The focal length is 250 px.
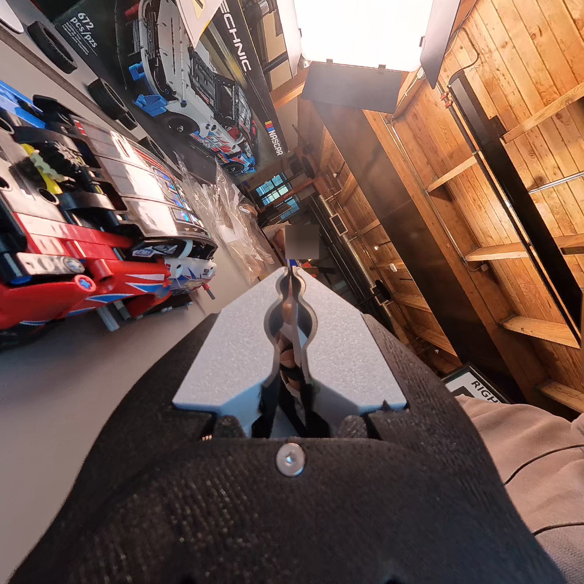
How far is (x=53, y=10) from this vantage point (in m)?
0.335

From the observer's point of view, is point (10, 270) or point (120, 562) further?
point (10, 270)

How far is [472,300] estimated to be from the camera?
12.837 feet

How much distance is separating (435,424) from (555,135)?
11.416 ft

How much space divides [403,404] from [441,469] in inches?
0.60

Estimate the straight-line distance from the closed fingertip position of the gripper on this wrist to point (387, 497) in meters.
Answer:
0.121

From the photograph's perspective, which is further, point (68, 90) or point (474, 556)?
point (68, 90)

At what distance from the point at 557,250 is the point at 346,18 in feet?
10.139

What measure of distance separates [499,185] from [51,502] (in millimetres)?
3387

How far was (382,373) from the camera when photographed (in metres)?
0.073

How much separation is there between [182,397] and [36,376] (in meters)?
0.089

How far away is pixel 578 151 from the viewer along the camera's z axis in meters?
2.122

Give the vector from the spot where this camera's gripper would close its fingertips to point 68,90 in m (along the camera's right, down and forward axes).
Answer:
(-0.251, -0.213, 0.123)

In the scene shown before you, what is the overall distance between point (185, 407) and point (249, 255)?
21.85 inches

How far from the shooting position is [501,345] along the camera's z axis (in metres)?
3.911

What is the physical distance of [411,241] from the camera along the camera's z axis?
13.032 feet

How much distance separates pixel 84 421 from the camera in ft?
0.364

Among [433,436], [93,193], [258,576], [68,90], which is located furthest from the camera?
[68,90]

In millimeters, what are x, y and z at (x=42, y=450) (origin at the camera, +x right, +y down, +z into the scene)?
(-95, 60, 93)

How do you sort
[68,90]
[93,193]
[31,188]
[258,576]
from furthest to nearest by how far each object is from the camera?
[68,90], [93,193], [31,188], [258,576]

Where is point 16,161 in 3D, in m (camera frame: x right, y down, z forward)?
(-0.104, -0.049, 0.093)

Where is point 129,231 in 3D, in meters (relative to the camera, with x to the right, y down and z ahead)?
(-0.085, -0.032, 0.128)

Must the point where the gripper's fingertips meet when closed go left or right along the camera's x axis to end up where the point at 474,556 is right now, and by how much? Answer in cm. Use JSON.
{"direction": "right", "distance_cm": 2.9}

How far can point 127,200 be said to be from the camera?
12.9cm

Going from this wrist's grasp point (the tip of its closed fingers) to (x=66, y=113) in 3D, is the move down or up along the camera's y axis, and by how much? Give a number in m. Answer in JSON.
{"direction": "up", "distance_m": 0.077}

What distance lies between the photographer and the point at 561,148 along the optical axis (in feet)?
7.307

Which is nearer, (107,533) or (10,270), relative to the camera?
(107,533)
